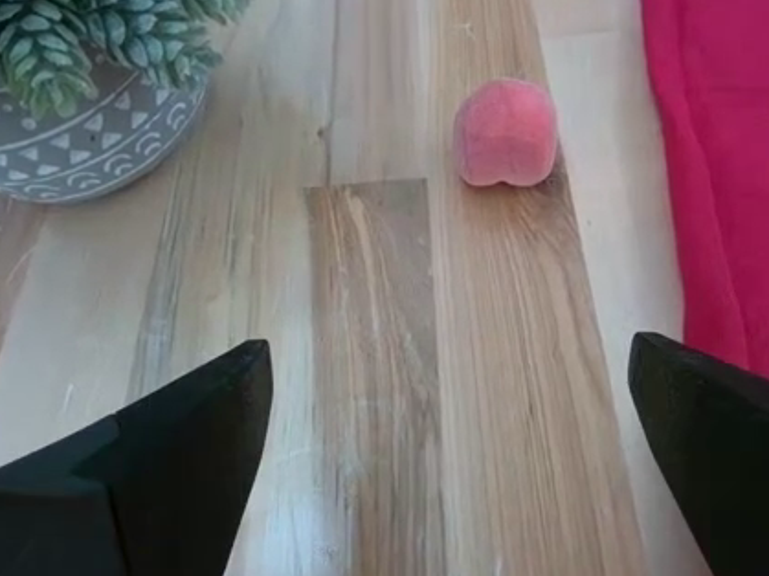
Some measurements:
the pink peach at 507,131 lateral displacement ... Right by 0.022 m.
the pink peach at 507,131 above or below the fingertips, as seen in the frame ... Above.
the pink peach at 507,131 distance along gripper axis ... 0.076 m.
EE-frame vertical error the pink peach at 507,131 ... Up by 0.031 m.
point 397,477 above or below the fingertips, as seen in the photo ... Below.
